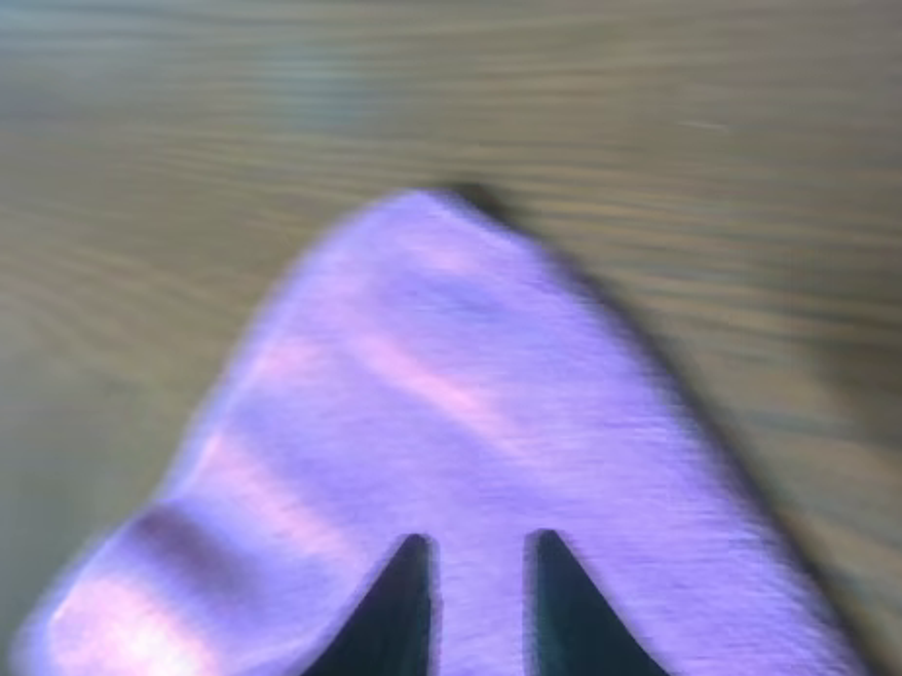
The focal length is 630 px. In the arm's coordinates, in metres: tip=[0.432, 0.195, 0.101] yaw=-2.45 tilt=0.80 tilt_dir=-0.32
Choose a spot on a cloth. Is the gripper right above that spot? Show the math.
Cloth: at (443, 406)
Going straight down, the gripper lands at: (645, 539)
Gap right in the picture ≈ -0.069 m
Gap up in the picture ≈ 0.043 m
Picture right, in the arm's axes = (cos(yaw), sin(yaw)) = (cos(-2.45), sin(-2.45)) = (-0.770, -0.638)
Picture up, in the arm's axes = (-sin(yaw), cos(yaw)) = (0.638, -0.770)
Move = gap right × picture right + gap up × picture up = -0.069 × (-0.770, -0.638) + 0.043 × (0.638, -0.770) = (0.081, 0.011) m
New position = tip + move = (0.432, 0.195) + (0.081, 0.011) = (0.513, 0.206) m
Length of the move = √(0.081² + 0.011²) = 0.082 m
Lined up (within 0.02 m)? 0.082 ≥ 0.02, so no
